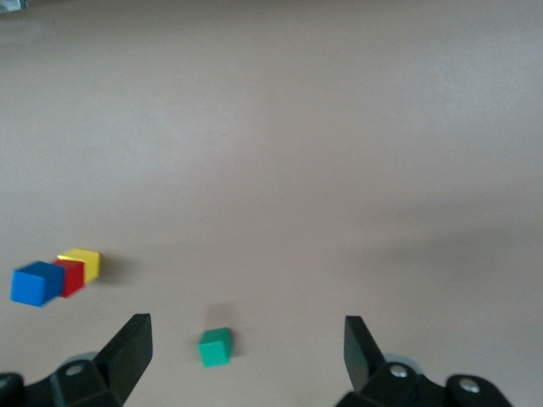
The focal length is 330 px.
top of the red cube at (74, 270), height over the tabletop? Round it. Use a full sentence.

The top of the red cube at (74, 270) is 0.10 metres above the tabletop.

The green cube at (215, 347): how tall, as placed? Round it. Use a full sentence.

As it sits, the green cube at (215, 347) is 0.05 metres tall.

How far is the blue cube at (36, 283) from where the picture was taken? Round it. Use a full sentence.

The blue cube at (36, 283) sits 0.49 metres from the camera.

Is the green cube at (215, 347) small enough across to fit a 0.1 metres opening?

yes

